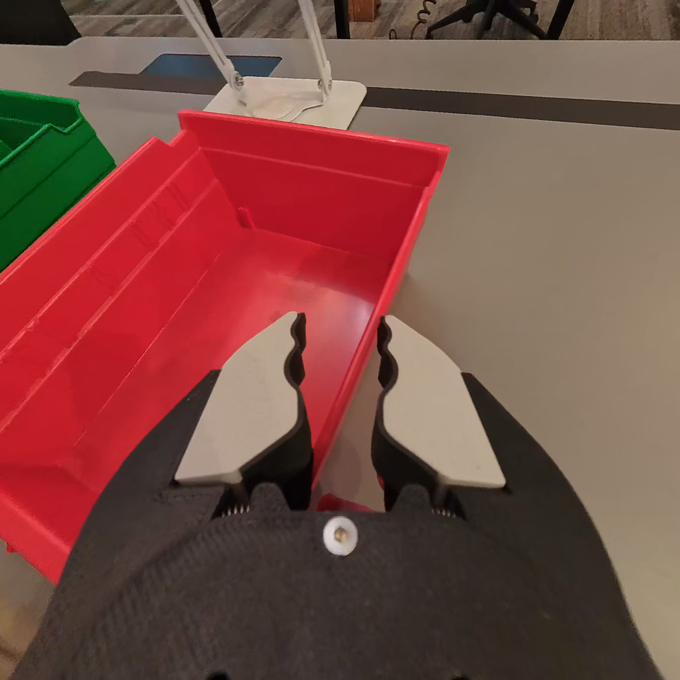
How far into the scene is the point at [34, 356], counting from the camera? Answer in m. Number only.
0.182
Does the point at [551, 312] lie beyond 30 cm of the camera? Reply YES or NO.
NO
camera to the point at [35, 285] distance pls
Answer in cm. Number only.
17.6
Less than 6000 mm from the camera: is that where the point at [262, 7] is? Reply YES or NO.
YES
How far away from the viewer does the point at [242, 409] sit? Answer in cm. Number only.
7.7
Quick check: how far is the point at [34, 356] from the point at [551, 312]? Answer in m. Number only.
0.368
